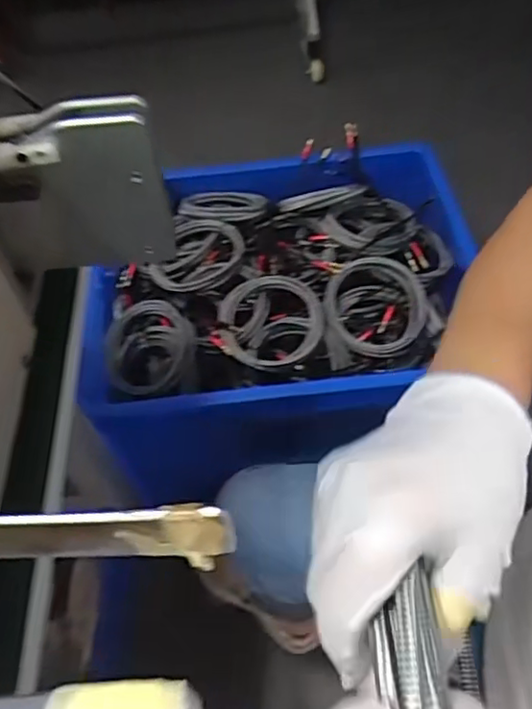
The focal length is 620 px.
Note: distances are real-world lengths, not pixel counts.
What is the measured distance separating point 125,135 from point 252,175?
735 mm

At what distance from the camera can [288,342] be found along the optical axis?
0.926 metres

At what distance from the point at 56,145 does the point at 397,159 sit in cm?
81.5

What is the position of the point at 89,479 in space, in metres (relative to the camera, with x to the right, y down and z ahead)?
(-0.267, 0.189, 0.957)

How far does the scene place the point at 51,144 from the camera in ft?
1.119

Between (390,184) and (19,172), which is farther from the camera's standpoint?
(390,184)

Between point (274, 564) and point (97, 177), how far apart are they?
16.28 inches

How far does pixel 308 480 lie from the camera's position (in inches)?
25.02

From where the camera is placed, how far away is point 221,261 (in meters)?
0.938

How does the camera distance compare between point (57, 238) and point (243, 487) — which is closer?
point (57, 238)

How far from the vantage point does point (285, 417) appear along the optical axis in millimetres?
891

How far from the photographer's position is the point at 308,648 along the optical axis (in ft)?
3.108

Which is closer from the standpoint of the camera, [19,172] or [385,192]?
[19,172]

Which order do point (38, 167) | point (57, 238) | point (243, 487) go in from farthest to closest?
point (243, 487) → point (57, 238) → point (38, 167)

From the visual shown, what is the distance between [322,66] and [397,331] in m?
1.025

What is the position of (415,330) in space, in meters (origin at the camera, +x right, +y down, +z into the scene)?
(0.212, -0.034, 0.874)

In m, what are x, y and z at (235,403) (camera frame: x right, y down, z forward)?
(-0.040, 0.063, 0.819)

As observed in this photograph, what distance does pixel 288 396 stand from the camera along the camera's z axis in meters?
0.813

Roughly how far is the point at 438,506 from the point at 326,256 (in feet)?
2.521

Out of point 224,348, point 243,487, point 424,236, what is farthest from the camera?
point 424,236

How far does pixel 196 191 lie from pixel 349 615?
0.929m

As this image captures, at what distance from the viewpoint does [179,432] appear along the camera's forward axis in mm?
917

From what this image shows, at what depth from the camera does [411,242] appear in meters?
0.949
